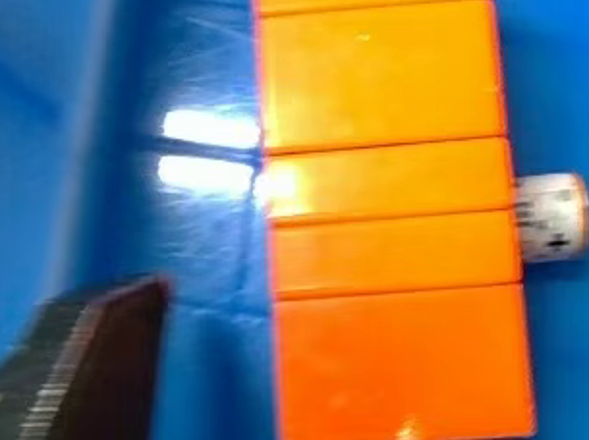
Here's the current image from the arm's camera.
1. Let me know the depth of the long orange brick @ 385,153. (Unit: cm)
approximately 9.4 cm
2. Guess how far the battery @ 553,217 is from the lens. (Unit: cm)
approximately 10.5 cm
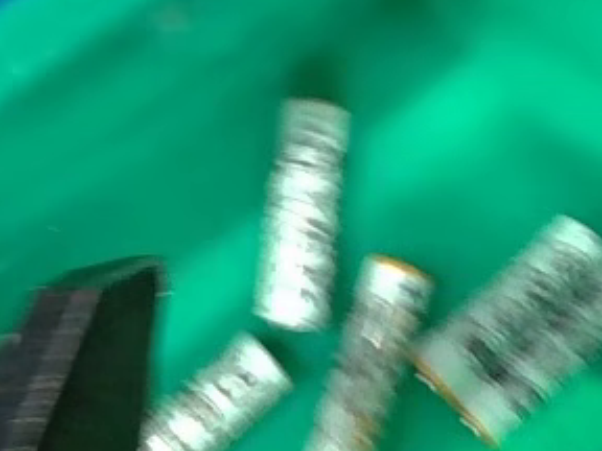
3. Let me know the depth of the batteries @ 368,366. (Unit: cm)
approximately 16.7 cm
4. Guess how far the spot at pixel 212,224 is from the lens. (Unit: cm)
approximately 18.1 cm
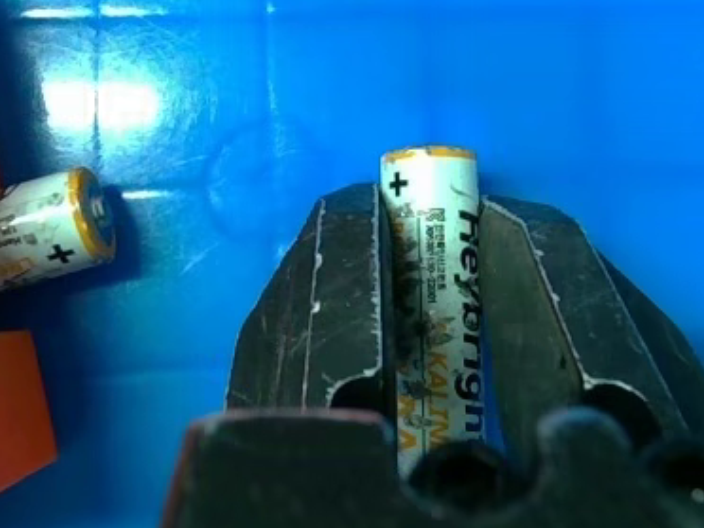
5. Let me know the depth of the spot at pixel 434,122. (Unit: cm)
approximately 10.7 cm
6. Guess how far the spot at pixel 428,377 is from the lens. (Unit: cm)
approximately 10.5 cm
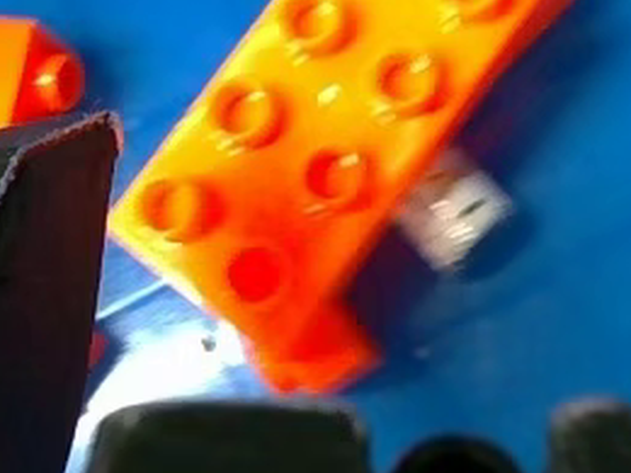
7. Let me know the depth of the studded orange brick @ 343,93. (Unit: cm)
approximately 12.3 cm
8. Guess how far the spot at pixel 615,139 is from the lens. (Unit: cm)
approximately 13.7 cm
